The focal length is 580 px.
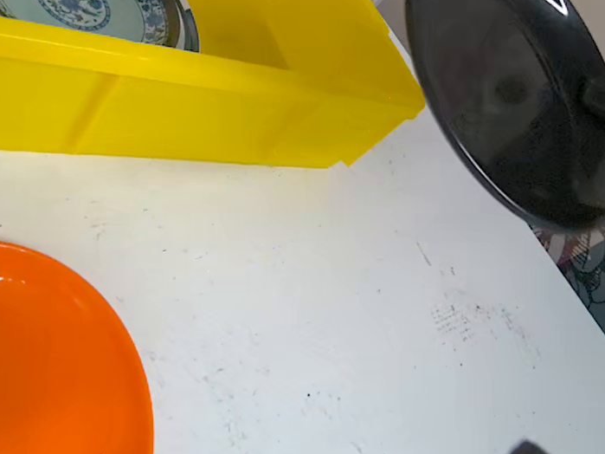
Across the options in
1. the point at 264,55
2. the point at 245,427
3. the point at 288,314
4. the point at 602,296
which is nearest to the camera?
the point at 245,427

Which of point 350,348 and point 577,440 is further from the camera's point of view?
point 577,440

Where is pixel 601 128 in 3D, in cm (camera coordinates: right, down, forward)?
(15.5, -5.2, 33.4)

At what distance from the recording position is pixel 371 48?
476mm

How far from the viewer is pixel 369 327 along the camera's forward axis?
1.448ft

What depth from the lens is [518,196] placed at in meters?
0.277

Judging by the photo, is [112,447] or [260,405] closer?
[112,447]

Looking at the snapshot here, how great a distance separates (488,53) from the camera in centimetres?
30.4

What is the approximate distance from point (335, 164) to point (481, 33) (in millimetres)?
228

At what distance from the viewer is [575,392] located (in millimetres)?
574

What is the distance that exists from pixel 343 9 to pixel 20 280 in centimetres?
34.6

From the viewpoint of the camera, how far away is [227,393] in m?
0.336

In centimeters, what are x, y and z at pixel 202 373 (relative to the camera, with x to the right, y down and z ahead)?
(-5.8, 7.4, 33.1)

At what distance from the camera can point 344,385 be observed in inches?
15.65

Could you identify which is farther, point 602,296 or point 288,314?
point 602,296

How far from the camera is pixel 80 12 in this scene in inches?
14.31

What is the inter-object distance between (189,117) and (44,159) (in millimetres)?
90

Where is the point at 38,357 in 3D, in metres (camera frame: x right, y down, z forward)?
(-0.124, 0.056, 0.267)

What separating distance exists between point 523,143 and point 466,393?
230mm

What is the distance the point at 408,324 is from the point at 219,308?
0.563ft

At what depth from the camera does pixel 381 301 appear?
0.464m

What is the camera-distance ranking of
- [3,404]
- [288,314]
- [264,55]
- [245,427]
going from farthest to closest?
[264,55], [288,314], [245,427], [3,404]

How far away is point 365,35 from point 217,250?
21.7 cm
